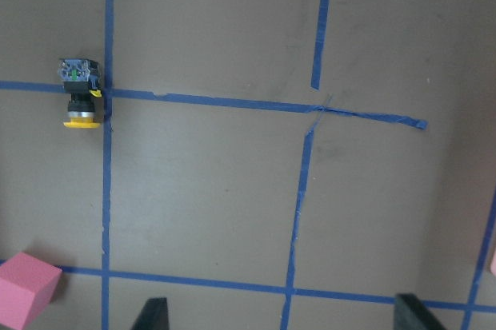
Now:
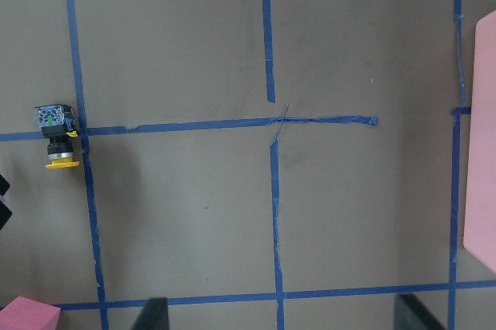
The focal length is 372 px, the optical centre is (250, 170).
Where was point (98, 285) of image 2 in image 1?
[104, 252]
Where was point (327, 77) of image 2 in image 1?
[380, 69]
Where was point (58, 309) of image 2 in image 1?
[60, 271]
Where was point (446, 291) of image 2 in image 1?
[462, 311]
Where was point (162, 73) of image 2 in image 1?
[200, 39]
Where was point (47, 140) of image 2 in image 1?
[69, 95]
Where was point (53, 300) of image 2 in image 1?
[55, 261]
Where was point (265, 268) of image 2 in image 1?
[278, 262]
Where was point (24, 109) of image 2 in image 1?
[47, 58]
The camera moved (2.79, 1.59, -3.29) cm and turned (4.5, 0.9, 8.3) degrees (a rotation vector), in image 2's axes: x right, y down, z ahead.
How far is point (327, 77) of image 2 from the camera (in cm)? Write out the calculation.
Match in image 1: (380, 69)
Lens distortion: small
Without the rotation = (380, 69) rotated by (-4.5, -0.9, -8.3) degrees = (358, 83)
Disparity in x = 358 - 327 = 31 px
Pixels from centre = 358 - 250 = 108 px
Depth = (focal length * move right - pixels from centre * move ahead) / disparity = (372 * 2.79 - 108 * (-3.29)) / 31 = (1037.88 - (-355.32)) / 31 = 1393.2 / 31 = 44.9 cm
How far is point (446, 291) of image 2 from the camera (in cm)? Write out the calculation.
Match in image 1: (462, 311)
Lens distortion: small
Without the rotation = (462, 311) rotated by (-4.5, -0.9, -8.3) degrees = (481, 311)
Disparity in x = 481 - 446 = 35 px
Pixels from centre = 481 - 250 = 231 px
Depth = (focal length * move right - pixels from centre * move ahead) / disparity = (372 * 2.79 - 231 * (-3.29)) / 35 = (1037.88 - (-759.99)) / 35 = 1797.87 / 35 = 51.4 cm
